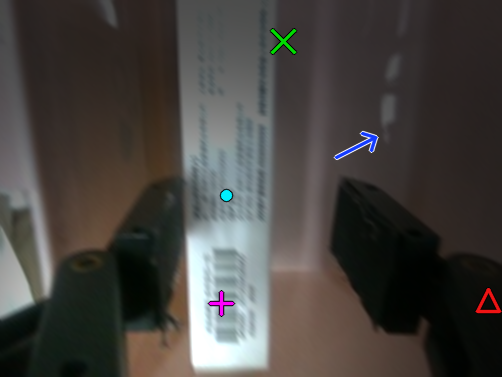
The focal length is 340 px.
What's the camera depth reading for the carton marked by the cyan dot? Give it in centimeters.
11.0
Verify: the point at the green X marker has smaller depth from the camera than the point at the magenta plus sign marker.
Nope.
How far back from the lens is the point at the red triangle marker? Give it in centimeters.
6.1
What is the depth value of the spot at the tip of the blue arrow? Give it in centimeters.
20.1
